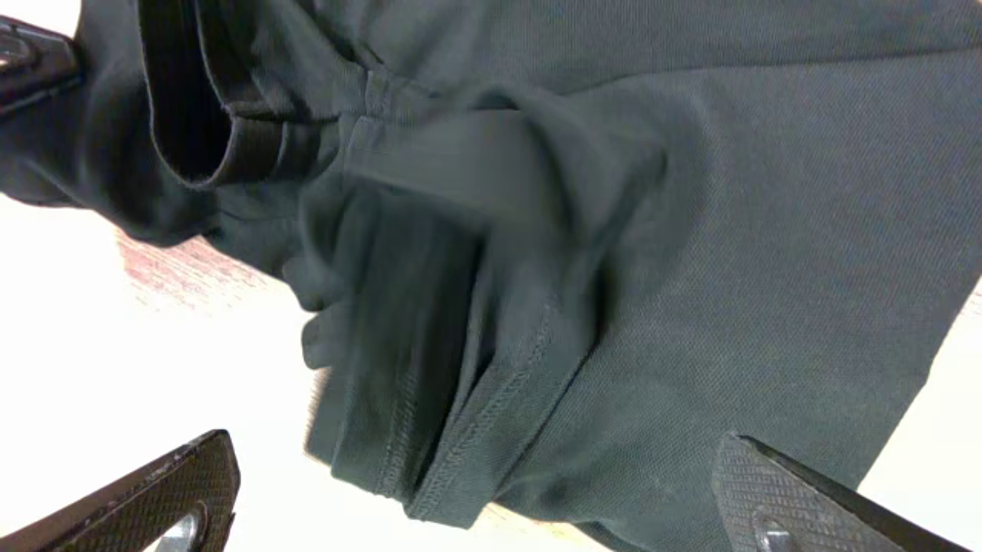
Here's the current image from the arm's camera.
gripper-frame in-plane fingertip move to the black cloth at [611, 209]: 3.9 centimetres right, 2.5 centimetres up.
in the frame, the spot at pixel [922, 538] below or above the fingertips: Below.
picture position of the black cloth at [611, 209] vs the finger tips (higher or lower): Higher.
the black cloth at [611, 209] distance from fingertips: 9.2 centimetres.
